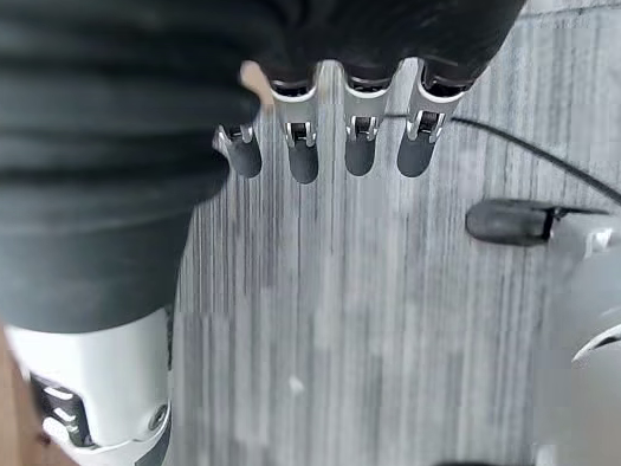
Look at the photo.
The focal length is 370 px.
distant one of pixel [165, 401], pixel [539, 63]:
pixel [539, 63]
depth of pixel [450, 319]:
23.4 inches
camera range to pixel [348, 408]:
25.6 inches
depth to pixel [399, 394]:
24.4 inches
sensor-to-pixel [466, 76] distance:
4.4 inches
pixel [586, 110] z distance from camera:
20.9 inches
